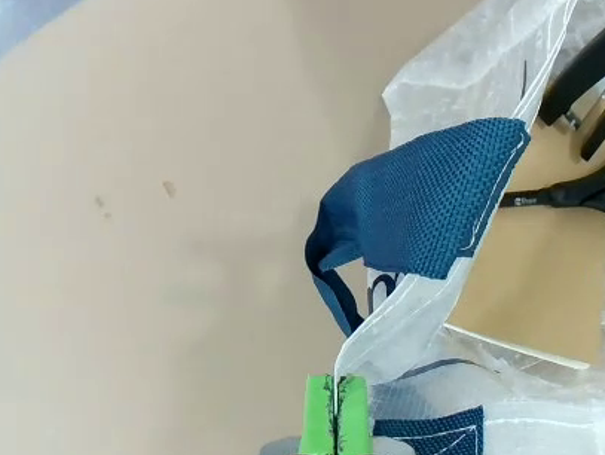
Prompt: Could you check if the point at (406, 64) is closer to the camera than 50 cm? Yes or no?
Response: Yes.

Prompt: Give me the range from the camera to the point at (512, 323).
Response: Seen from the camera, the point at (512, 323) lies at a depth of 31.9 cm.

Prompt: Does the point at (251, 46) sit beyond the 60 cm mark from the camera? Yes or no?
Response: No.

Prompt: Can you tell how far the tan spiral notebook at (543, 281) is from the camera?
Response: Relative to the camera, the tan spiral notebook at (543, 281) sits at a depth of 32.2 cm.

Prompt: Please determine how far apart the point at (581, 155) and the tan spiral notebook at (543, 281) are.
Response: Measured in 3D, the distance from the point at (581, 155) to the tan spiral notebook at (543, 281) is 8.9 cm.

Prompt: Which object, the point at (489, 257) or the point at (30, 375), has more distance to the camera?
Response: Between the point at (489, 257) and the point at (30, 375), the object deeper in the scene is the point at (30, 375).

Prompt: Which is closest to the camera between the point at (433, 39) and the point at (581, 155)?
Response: Between the point at (581, 155) and the point at (433, 39), the nearer to the camera turns out to be the point at (581, 155).

